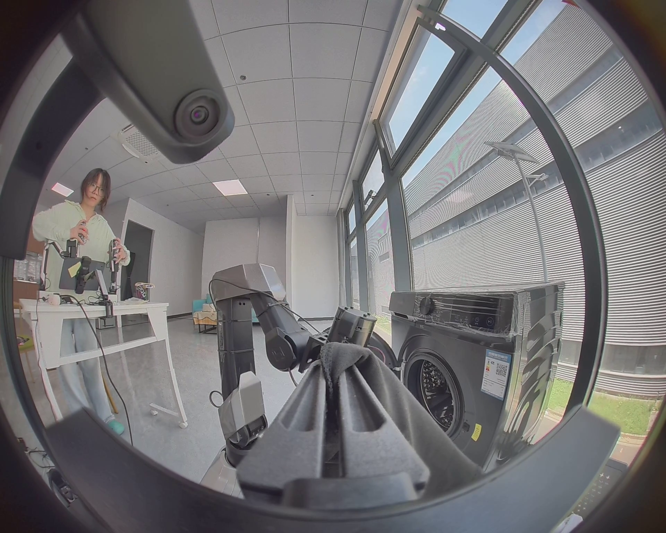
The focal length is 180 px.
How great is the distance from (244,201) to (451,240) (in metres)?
4.599

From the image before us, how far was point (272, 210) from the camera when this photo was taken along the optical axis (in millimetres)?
4884

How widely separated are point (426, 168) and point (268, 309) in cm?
174.3

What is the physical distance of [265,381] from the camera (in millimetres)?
1546

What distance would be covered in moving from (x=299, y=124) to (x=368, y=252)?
2.391 metres

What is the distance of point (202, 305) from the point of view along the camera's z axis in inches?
137.94

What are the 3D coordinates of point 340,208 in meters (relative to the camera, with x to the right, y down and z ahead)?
(0.247, -1.669, 5.031)

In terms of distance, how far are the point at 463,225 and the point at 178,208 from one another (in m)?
5.995

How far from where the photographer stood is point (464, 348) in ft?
1.245

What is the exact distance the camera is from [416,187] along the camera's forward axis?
1.602 m

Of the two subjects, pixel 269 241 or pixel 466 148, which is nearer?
pixel 466 148

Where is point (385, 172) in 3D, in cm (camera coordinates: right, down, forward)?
(64.4, -112.8, 197.3)

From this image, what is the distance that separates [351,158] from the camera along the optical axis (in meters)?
2.956

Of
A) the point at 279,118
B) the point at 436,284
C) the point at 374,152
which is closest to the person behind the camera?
the point at 436,284

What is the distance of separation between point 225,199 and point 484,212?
4.892 metres

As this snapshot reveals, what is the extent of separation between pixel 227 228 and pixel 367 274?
4467 millimetres

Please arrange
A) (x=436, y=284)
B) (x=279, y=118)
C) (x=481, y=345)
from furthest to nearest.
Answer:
(x=279, y=118) → (x=436, y=284) → (x=481, y=345)

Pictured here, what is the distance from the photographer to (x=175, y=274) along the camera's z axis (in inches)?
165.92

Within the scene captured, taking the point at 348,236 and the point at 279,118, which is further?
the point at 348,236

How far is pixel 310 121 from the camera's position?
6.763ft

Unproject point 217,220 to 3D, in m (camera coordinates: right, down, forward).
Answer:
(-3.624, -1.452, 5.012)

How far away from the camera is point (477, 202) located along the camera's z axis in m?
0.874
